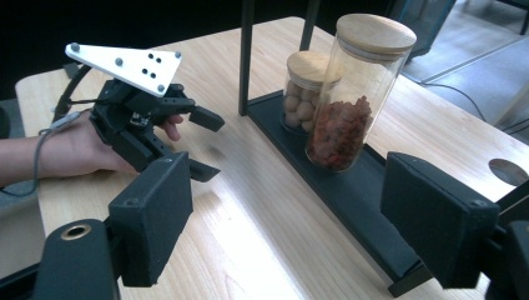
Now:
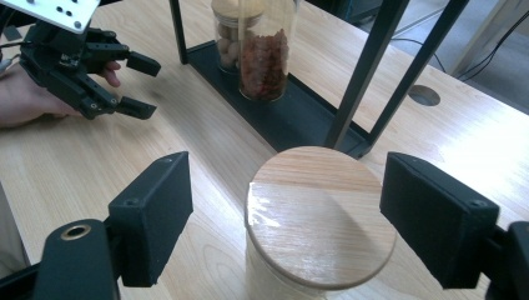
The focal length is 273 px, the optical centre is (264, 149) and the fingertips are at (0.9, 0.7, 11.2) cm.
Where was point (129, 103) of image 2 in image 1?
[193, 166]
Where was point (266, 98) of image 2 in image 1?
[337, 167]
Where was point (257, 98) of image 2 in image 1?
[327, 166]
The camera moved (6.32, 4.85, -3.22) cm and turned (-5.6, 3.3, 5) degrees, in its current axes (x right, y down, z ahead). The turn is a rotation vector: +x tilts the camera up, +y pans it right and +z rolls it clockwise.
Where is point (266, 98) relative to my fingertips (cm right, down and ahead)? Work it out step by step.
Match in image 1: (337, 167)
Lens distortion: small
Without the rotation = (337, 167) rotated by (5.6, -3.3, -5) degrees = (320, 135)
Disparity in x = 320 - 266 = 54 px
Pixels from centre = 320 - 264 = 56 px
Depth = (focal length × move right - pixels from centre × move ahead) / disparity = (273 × 6.32 - 56 × (-3.22)) / 54 = (1725.36 - (-180.32)) / 54 = 1905.68 / 54 = 35.3 cm
Right of the camera = (x - centre x) × depth / focal length = (266 - 264) × 35.3 / 273 = 0.3 cm
Down from the camera = (y - centre y) × depth / focal length = (98 - 149) × 35.3 / 273 = -6.6 cm
Offset = (right, down, depth) - fingertips = (0.3, -6.6, 35.3) - (0.9, 0.7, 11.2) = (-0.6, -7.3, 24.1) cm
Is that point where the fingertips would close? no
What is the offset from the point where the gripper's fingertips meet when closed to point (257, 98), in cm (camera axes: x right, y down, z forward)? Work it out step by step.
Match in image 1: (327, 166)
Lens distortion: small
Without the rotation = (327, 166) rotated by (5.6, -3.3, -5) degrees = (311, 134)
Disparity in x = 311 - 257 = 54 px
Pixels from centre = 311 - 264 = 47 px
Depth = (focal length × move right - pixels from centre × move ahead) / disparity = (273 × 6.32 - 47 × (-3.22)) / 54 = (1725.36 - (-151.34)) / 54 = 1876.7 / 54 = 34.8 cm
Right of the camera = (x - centre x) × depth / focal length = (257 - 264) × 34.8 / 273 = -0.9 cm
Down from the camera = (y - centre y) × depth / focal length = (98 - 149) × 34.8 / 273 = -6.5 cm
Offset = (right, down, depth) - fingertips = (-0.9, -6.5, 34.8) - (0.9, 0.7, 11.2) = (-1.8, -7.2, 23.6) cm
Is that point where the fingertips would close? no
